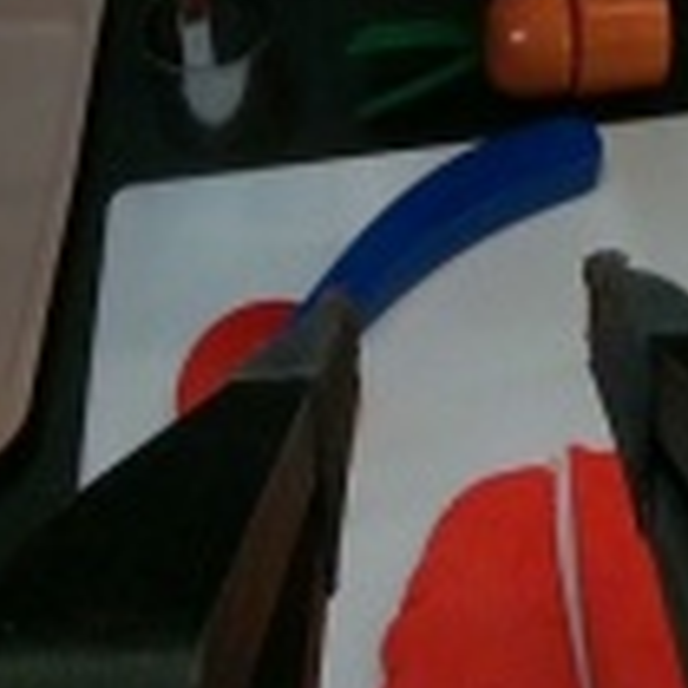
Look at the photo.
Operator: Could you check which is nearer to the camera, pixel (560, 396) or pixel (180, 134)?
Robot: pixel (560, 396)
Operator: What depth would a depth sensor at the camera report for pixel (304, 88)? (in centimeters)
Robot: 44
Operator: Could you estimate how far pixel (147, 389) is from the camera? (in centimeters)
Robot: 37
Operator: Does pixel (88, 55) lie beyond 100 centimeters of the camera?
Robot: no
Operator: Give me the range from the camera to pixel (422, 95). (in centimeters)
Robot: 43
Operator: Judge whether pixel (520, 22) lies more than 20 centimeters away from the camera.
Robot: yes
